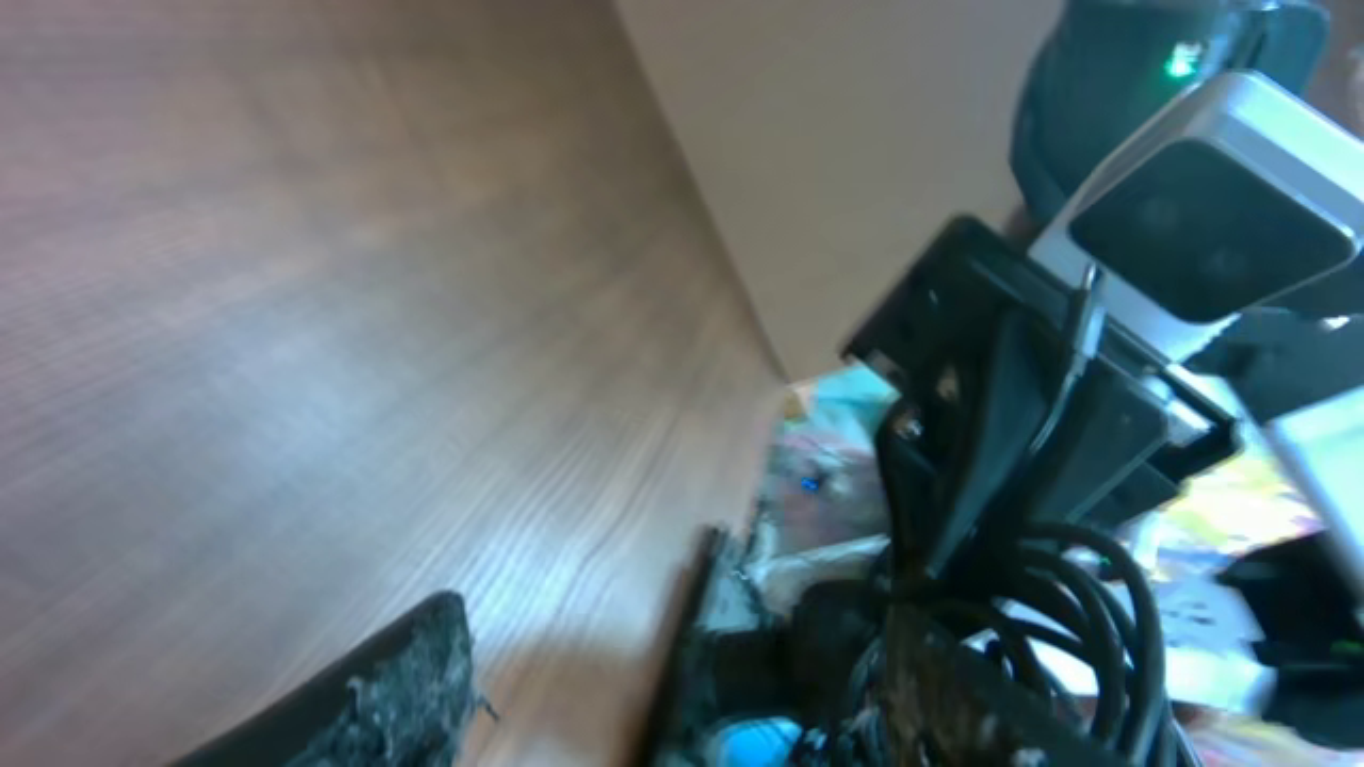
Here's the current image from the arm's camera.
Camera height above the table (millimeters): 285
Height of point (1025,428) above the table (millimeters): 281
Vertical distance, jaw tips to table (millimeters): 234
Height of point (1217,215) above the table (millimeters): 330
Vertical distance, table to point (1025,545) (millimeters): 275
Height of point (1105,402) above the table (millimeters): 300
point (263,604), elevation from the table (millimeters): 0
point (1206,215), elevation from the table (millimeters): 328
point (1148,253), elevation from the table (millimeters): 318
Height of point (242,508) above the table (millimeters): 0
